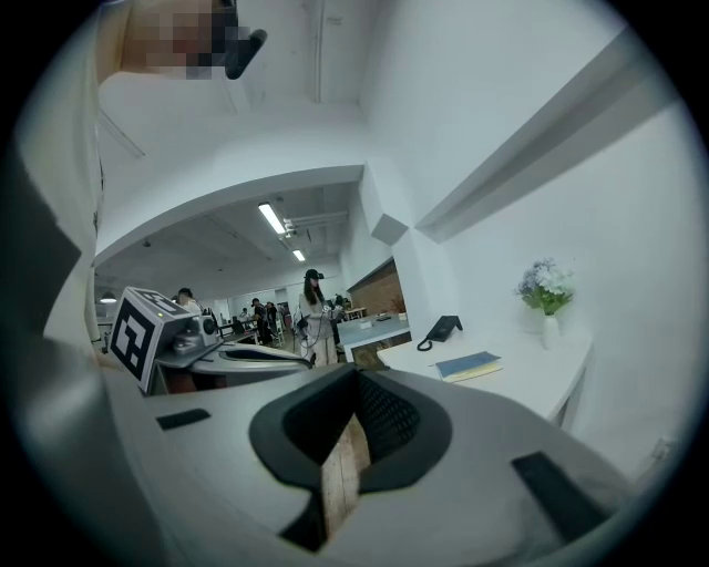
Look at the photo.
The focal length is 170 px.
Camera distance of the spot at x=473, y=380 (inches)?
16.5 inches
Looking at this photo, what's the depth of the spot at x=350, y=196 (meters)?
2.751 meters
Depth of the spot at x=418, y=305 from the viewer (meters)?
1.161 meters
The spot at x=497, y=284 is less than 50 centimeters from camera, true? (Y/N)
N
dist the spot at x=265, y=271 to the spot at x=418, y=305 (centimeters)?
462.1 centimeters
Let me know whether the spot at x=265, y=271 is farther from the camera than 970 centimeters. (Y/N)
N
